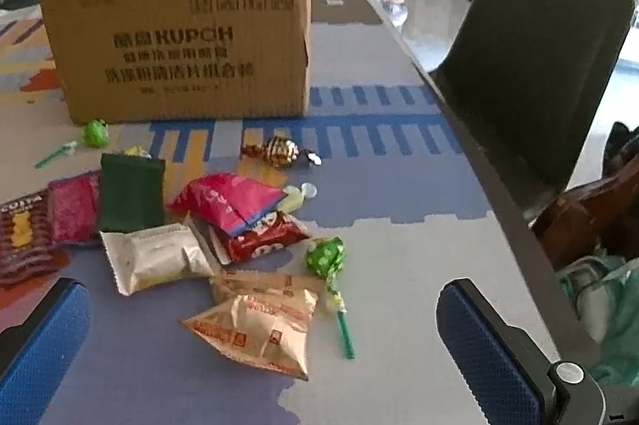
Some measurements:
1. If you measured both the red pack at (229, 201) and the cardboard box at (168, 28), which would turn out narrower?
red pack
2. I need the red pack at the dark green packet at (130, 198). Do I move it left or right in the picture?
left
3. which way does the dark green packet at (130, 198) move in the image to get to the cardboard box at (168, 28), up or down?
up
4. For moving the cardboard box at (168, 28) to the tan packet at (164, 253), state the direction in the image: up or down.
down
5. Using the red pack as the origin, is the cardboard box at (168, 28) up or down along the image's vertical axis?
up
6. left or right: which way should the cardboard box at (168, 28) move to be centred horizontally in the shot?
right
